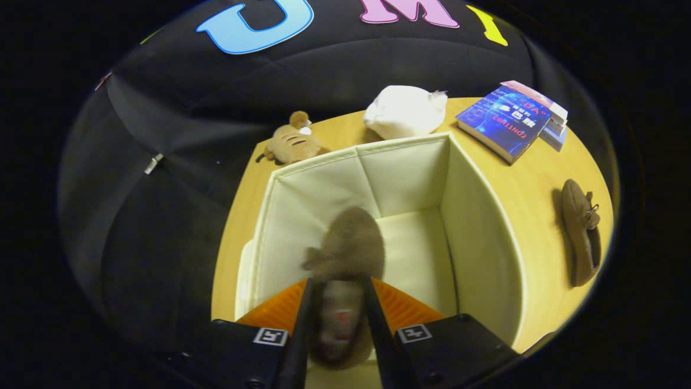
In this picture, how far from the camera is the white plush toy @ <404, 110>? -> About 12.2 in
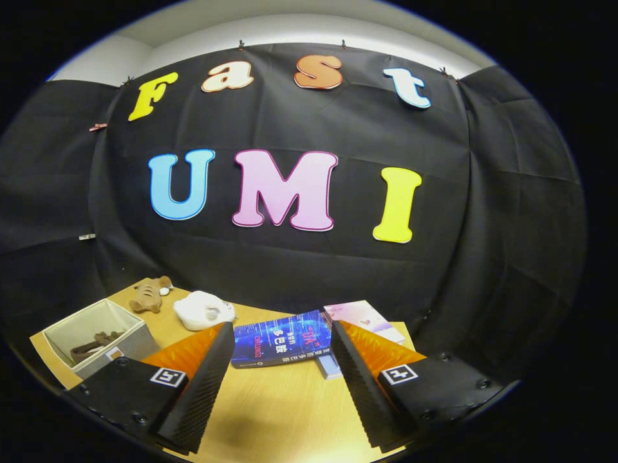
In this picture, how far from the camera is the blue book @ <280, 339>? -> About 18.5 in
